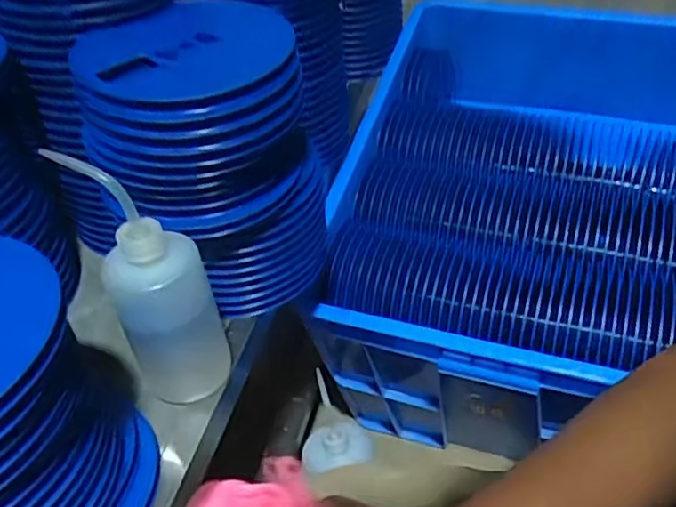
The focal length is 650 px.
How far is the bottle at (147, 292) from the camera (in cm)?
50.6
